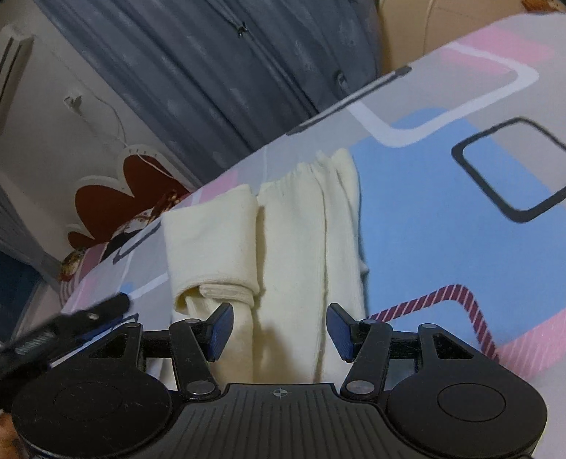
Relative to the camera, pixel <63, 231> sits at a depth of 174.0 cm.
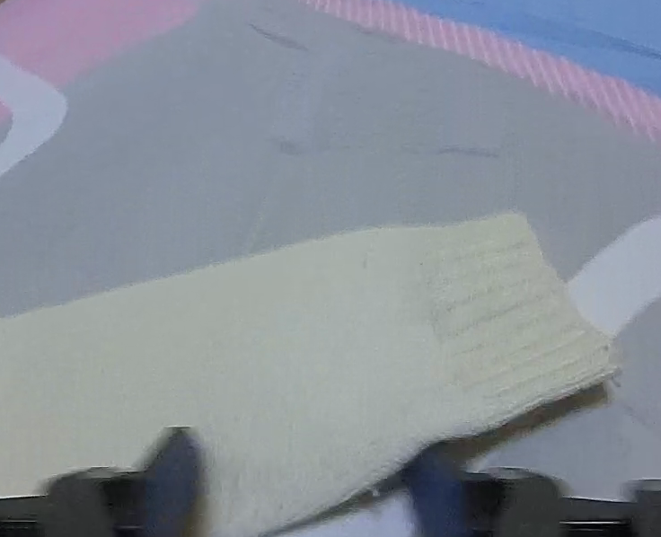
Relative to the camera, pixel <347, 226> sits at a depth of 21.1 cm.
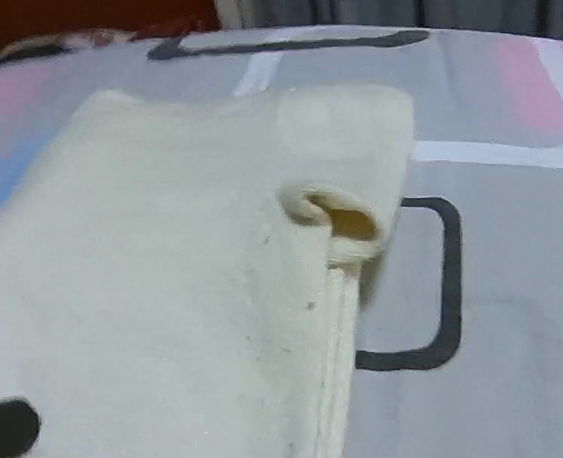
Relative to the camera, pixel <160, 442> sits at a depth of 12.2 cm.
